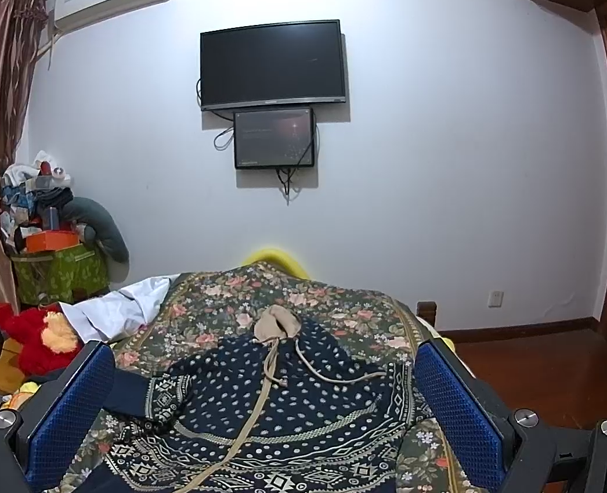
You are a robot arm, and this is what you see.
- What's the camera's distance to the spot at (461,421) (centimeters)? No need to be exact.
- Roughly 9 centimeters
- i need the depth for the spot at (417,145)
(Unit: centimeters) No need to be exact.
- Roughly 170 centimeters
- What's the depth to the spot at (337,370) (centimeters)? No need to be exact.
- Roughly 64 centimeters
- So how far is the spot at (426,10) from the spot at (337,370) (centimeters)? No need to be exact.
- Roughly 184 centimeters
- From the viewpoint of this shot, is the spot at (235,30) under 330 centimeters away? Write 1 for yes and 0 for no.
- 1
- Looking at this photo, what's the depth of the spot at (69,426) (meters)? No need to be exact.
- Roughly 0.07 meters
